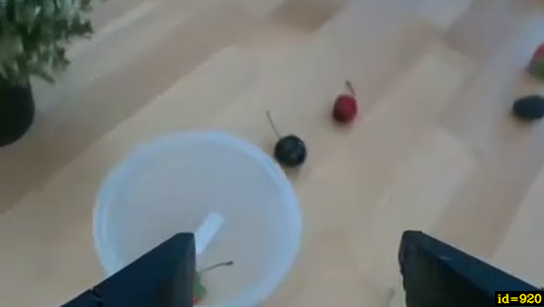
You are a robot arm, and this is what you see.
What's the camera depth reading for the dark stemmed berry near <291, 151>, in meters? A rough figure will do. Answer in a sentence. The depth is 0.35 m.
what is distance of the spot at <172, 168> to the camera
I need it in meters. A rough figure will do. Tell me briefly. Looks like 0.28 m.
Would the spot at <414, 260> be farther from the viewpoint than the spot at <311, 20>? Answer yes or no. no
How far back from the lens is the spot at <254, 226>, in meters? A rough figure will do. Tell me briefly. About 0.31 m from the camera.
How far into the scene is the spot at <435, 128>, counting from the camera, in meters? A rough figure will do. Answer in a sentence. That's 0.41 m.
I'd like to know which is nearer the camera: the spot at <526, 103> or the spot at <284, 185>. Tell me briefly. Going with the spot at <284, 185>.
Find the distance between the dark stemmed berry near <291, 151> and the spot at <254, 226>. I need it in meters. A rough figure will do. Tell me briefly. ~0.07 m
